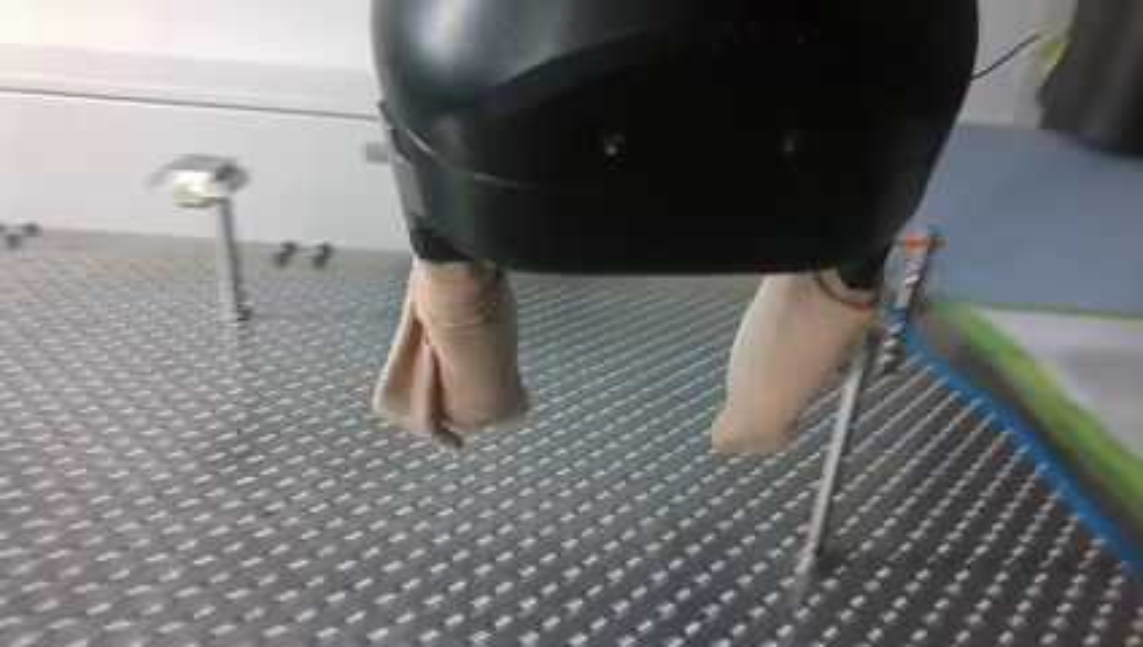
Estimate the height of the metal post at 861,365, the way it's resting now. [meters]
0.120 m
